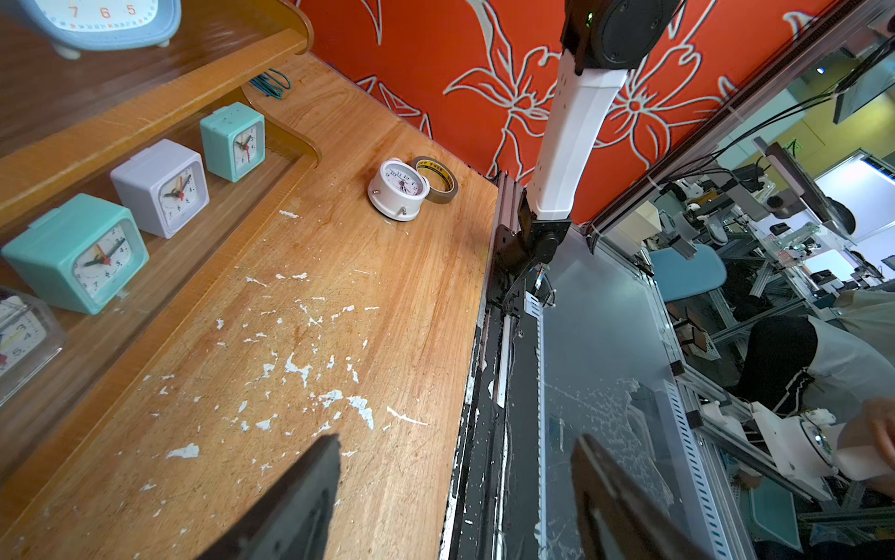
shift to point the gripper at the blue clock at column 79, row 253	0.25 m left, 0.00 m up
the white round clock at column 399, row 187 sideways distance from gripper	0.08 m left
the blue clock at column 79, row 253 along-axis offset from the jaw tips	0.13 m
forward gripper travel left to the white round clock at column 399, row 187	0.42 m
